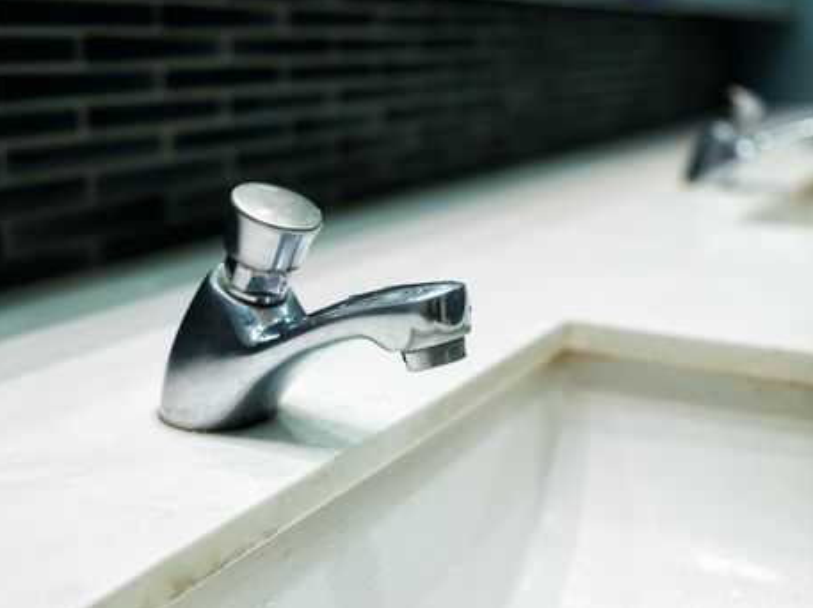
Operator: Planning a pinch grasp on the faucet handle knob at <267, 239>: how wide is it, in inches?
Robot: 1.4 in
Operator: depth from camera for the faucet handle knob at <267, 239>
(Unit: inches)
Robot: 27.5 in
